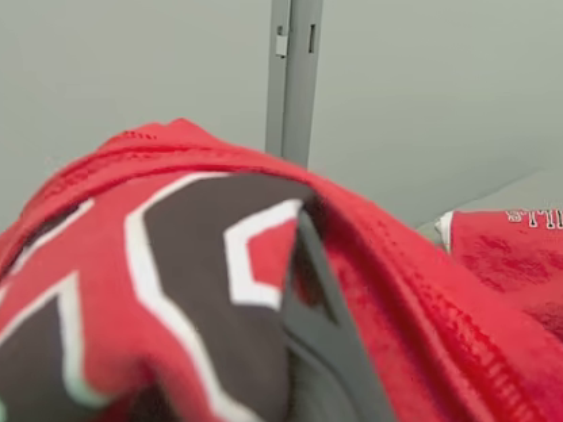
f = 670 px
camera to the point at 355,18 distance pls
0.831 m

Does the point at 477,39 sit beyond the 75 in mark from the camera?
No

